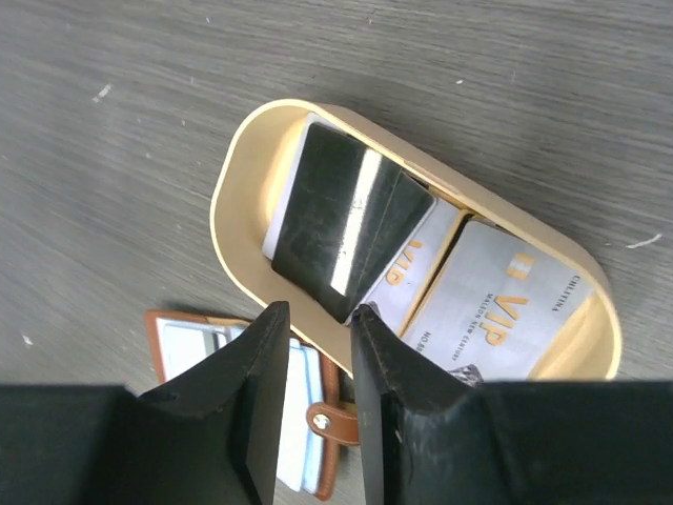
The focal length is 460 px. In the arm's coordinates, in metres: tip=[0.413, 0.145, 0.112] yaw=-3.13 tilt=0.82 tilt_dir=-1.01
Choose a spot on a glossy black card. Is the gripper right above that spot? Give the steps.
Glossy black card: pixel (344, 225)
Spot straight below the gripper: (401, 266)
Offset right in the image ≈ -0.030 m
Offset up in the image ≈ 0.017 m
Image right, in the arm's axes = (cos(yaw), sin(yaw)) = (cos(-3.13), sin(-3.13)) = (-1.000, -0.012)
Image up, in the arm's axes = (-sin(yaw), cos(yaw)) = (0.012, -1.000)
Move = offset right × image right + offset up × image up = -0.030 × (-1.000, -0.012) + 0.017 × (0.012, -1.000) = (0.030, -0.017) m
Target = tip + move = (0.413, 0.145) + (0.030, -0.017) = (0.443, 0.128) m
Distance to move = √(0.030² + (-0.017)²) = 0.034 m
Lined up (within 0.02 m)? 0.034 ≥ 0.02, so no
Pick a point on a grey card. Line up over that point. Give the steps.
Grey card: pixel (502, 309)
Spot straight below the gripper: (401, 266)
Offset right in the image ≈ 0.048 m
Offset up in the image ≈ -0.014 m
Image right, in the arm's axes = (cos(yaw), sin(yaw)) = (cos(-3.13), sin(-3.13)) = (-1.000, -0.012)
Image up, in the arm's axes = (-sin(yaw), cos(yaw)) = (0.012, -1.000)
Move = offset right × image right + offset up × image up = 0.048 × (-1.000, -0.012) + (-0.014) × (0.012, -1.000) = (-0.048, 0.013) m
Target = tip + move = (0.413, 0.145) + (-0.048, 0.013) = (0.365, 0.158) m
Distance to move = √((-0.048)² + 0.013²) = 0.050 m
Lined up to begin with (within 0.02 m)? 0.050 ≥ 0.02, so no
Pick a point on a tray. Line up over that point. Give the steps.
Tray: pixel (232, 205)
Spot straight below the gripper: (401, 266)
Offset right in the image ≈ -0.089 m
Offset up in the image ≈ 0.027 m
Image right, in the arm's axes = (cos(yaw), sin(yaw)) = (cos(-3.13), sin(-3.13)) = (-1.000, -0.012)
Image up, in the arm's axes = (-sin(yaw), cos(yaw)) = (0.012, -1.000)
Move = offset right × image right + offset up × image up = -0.089 × (-1.000, -0.012) + 0.027 × (0.012, -1.000) = (0.089, -0.026) m
Target = tip + move = (0.413, 0.145) + (0.089, -0.026) = (0.502, 0.119) m
Distance to move = √(0.089² + (-0.026)²) = 0.093 m
Lined up to begin with (within 0.02 m)? 0.093 ≥ 0.02, so no
